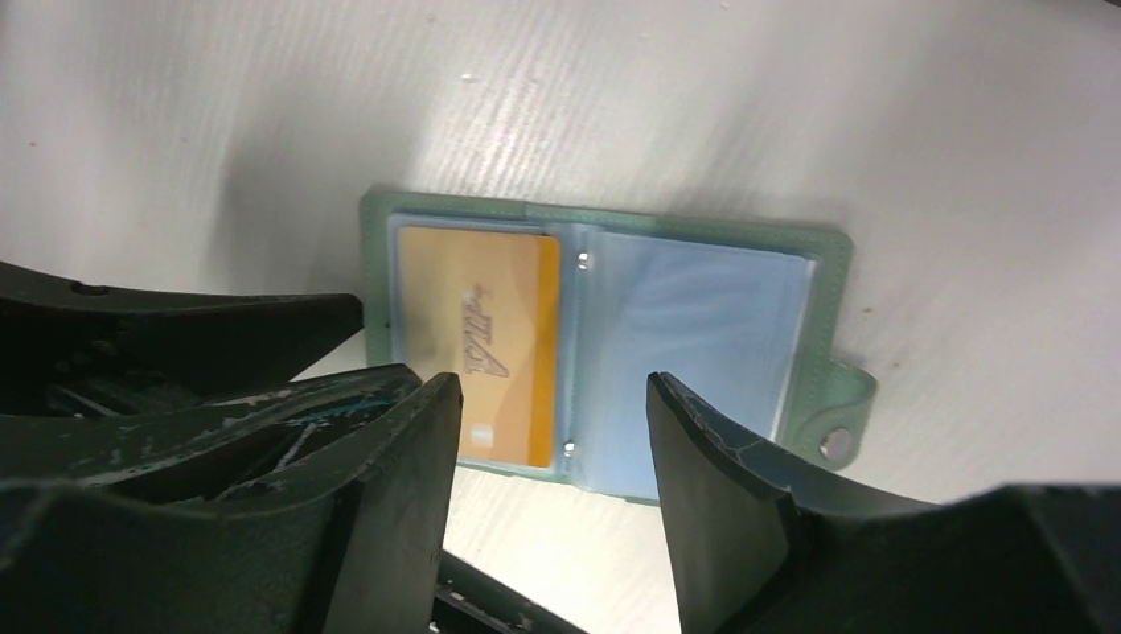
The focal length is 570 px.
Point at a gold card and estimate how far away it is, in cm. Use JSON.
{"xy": [480, 276], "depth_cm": 19.8}
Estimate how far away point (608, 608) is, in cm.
23.3
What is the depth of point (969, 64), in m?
0.15
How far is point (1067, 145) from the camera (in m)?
0.15
